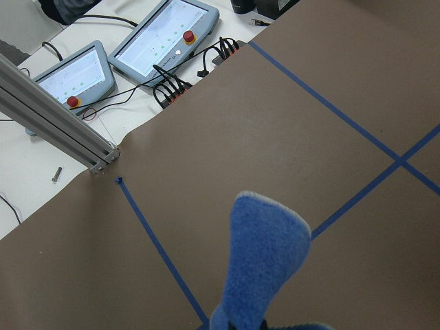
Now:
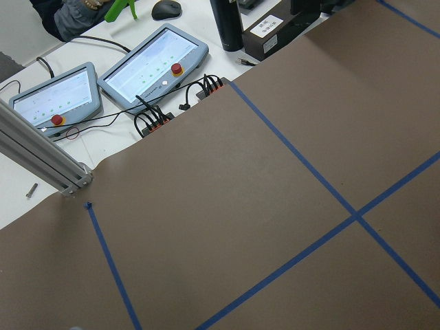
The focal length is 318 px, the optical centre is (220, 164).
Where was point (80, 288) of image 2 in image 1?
[122, 260]
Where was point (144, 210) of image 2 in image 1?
[177, 178]
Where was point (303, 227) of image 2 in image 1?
[345, 178]
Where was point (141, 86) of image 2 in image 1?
[154, 58]
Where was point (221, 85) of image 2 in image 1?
[237, 48]
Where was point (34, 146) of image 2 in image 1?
[61, 122]
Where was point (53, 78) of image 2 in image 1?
[62, 61]
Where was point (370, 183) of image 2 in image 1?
[411, 127]
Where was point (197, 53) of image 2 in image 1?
[208, 19]
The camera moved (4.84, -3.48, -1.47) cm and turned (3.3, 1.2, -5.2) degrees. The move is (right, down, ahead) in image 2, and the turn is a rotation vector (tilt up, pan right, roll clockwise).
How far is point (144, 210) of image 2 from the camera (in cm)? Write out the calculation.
Match in image 1: (177, 178)
Lens distortion: small
With the camera's turn undone = (177, 178) rotated by (-3.3, -1.2, 5.2) degrees = (168, 192)
Parallax in x = 168 - 144 = 24 px
Pixels from centre = 168 - 220 = -52 px
Depth = (focal length * move right - pixels from centre * move ahead) / parallax = (318 * 4.84 - (-52) * (-1.47)) / 24 = (1539.12 - 76.44) / 24 = 1462.68 / 24 = 60.9 cm
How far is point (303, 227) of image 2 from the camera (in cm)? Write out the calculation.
Match in image 1: (345, 178)
Lens distortion: small
With the camera's turn undone = (345, 178) rotated by (-3.3, -1.2, 5.2) degrees = (335, 207)
Parallax in x = 335 - 303 = 32 px
Pixels from centre = 335 - 220 = 115 px
Depth = (focal length * move right - pixels from centre * move ahead) / parallax = (318 * 4.84 - 115 * (-1.47)) / 32 = (1539.12 - (-169.05)) / 32 = 1708.17 / 32 = 53.4 cm
